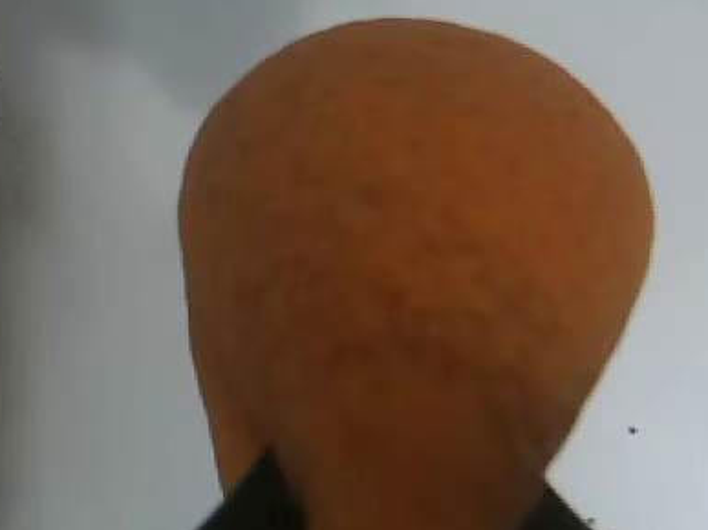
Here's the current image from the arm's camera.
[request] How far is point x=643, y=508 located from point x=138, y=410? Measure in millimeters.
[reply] 191
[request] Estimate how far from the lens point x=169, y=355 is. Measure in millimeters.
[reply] 363
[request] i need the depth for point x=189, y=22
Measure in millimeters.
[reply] 347
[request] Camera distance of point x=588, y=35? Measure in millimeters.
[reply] 328
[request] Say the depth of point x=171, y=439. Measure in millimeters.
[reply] 367
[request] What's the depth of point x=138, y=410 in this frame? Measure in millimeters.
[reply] 367
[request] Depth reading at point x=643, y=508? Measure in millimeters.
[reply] 346
